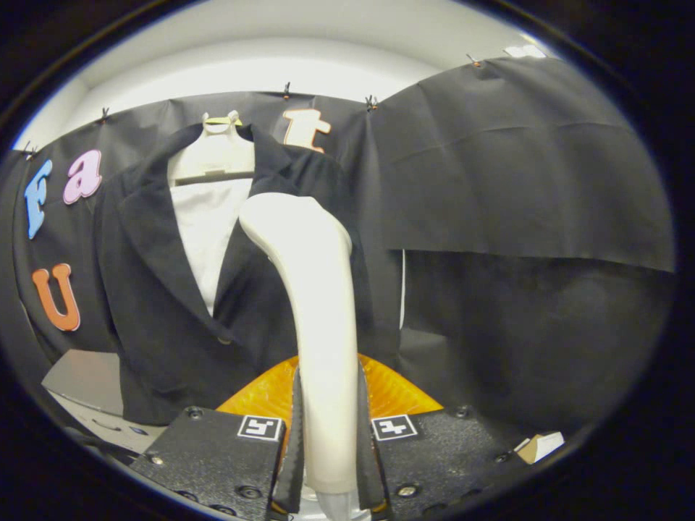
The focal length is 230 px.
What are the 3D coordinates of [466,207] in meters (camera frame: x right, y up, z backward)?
(0.327, 0.166, -0.563)

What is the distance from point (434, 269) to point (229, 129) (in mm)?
777

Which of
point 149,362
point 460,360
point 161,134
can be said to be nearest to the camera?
point 149,362

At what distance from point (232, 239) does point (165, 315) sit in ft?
0.472

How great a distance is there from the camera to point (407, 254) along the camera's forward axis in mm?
920

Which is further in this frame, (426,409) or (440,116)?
(440,116)

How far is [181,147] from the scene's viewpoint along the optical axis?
23.8 centimetres

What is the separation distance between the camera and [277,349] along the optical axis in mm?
278

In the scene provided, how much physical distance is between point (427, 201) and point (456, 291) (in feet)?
1.173

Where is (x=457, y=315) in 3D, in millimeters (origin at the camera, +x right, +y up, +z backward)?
(387, -216, -733)

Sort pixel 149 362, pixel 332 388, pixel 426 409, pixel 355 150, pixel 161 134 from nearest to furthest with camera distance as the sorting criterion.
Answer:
pixel 426 409 → pixel 332 388 → pixel 149 362 → pixel 161 134 → pixel 355 150

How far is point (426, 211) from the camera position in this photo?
27.46 inches

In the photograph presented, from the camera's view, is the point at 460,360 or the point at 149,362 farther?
the point at 460,360

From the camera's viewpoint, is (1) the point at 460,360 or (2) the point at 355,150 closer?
(1) the point at 460,360

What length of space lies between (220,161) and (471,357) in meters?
0.933

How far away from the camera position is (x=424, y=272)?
0.851 meters

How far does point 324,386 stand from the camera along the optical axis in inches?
3.75

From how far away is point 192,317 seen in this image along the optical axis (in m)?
0.226

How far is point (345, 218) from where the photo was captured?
33.5 centimetres

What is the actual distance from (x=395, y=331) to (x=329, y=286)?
933mm

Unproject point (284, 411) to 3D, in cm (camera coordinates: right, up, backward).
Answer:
(-2.5, -7.2, -7.4)

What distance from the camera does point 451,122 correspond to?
51.4cm

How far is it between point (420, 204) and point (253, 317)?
64.1 centimetres
